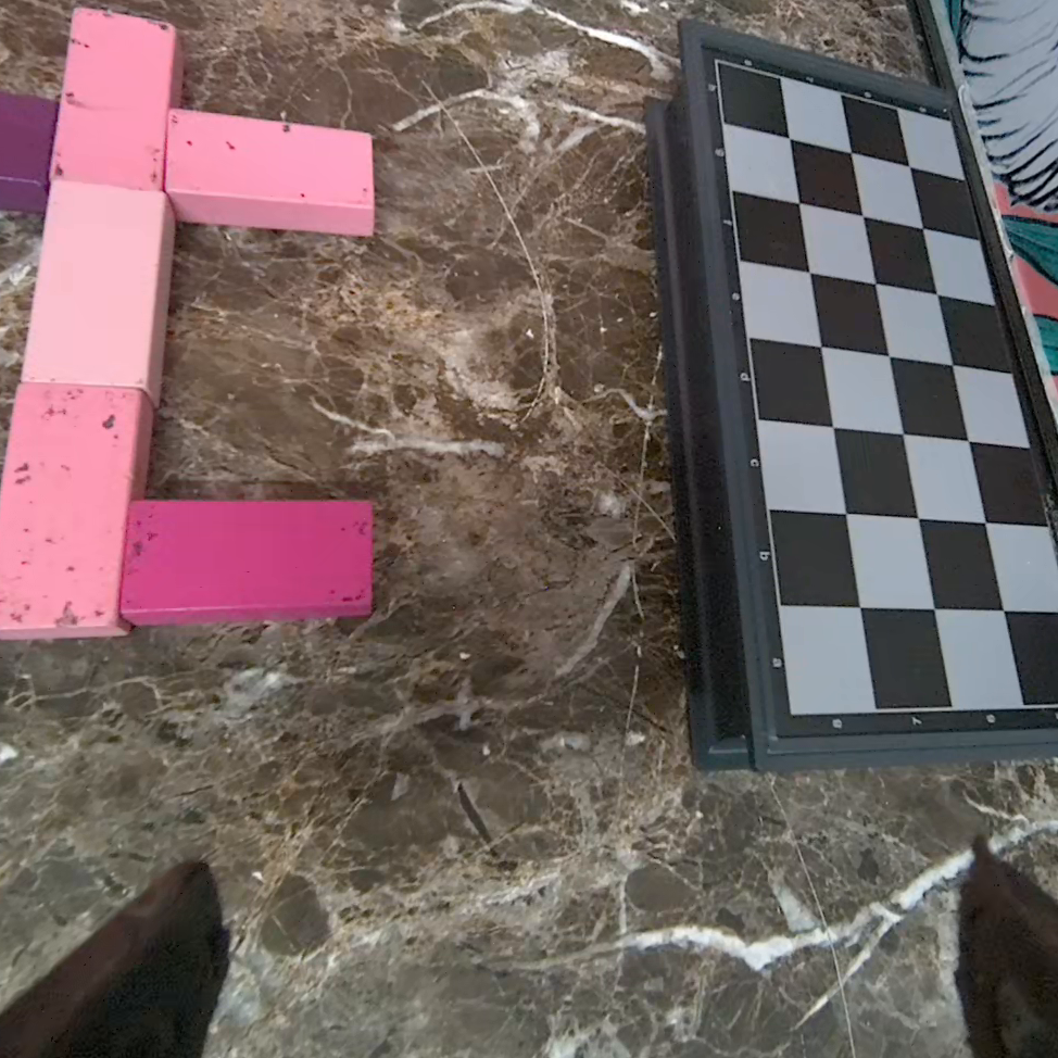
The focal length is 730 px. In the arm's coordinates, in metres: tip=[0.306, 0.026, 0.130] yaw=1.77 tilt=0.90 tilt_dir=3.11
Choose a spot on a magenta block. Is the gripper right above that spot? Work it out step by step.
Magenta block: at (221, 562)
Going straight down, the gripper lands at: (465, 851)
Gap right in the image ≈ -0.072 m
Gap up in the image ≈ 0.064 m
Image right, in the arm's axes = (cos(yaw), sin(yaw)) = (cos(1.77), sin(1.77)) = (-0.198, 0.980)
Image up, in the arm's axes = (-sin(yaw), cos(yaw)) = (-0.980, -0.198)
Move = gap right · image right + gap up · image up = -0.072 · (-0.198, 0.980) + 0.064 · (-0.980, -0.198) = (-0.048, -0.083) m
Goal = tip + move = (0.306, 0.026) + (-0.048, -0.083) = (0.258, -0.057) m
Length of the move = √((-0.048)² + (-0.083)²) = 0.096 m
Lined up (within 0.02 m)? 0.096 ≥ 0.02, so no
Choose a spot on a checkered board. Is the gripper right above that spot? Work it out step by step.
Checkered board: at (902, 589)
Going straight down, the gripper lands at: (465, 851)
Gap right in the image ≈ 0.126 m
Gap up in the image ≈ 0.069 m
Image right, in the arm's axes = (cos(yaw), sin(yaw)) = (cos(1.77), sin(1.77)) = (-0.198, 0.980)
Image up, in the arm's axes = (-sin(yaw), cos(yaw)) = (-0.980, -0.198)
Move = gap right · image right + gap up · image up = 0.126 · (-0.198, 0.980) + 0.069 · (-0.980, -0.198) = (-0.093, 0.110) m
Goal = tip + move = (0.306, 0.026) + (-0.093, 0.110) = (0.213, 0.136) m
Length of the move = √((-0.093)² + 0.110²) = 0.144 m
Lined up (within 0.02 m)? 0.144 ≥ 0.02, so no
